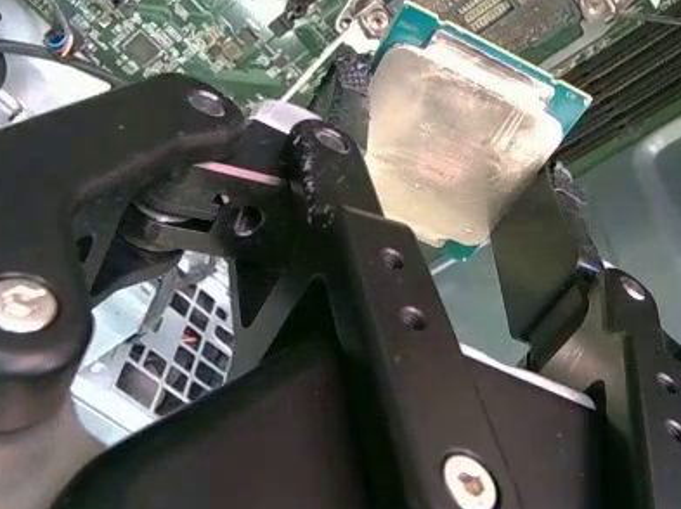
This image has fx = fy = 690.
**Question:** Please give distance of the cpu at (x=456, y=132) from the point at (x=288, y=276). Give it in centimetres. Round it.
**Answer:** 6 centimetres.

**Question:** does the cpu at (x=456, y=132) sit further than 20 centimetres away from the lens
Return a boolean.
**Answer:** False

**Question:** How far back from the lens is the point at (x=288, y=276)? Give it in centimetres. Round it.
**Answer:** 10 centimetres.

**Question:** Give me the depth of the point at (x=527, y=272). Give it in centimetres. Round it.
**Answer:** 14 centimetres.

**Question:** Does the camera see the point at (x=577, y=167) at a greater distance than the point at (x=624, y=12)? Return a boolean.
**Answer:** True

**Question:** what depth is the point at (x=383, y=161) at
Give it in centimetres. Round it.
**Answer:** 15 centimetres.

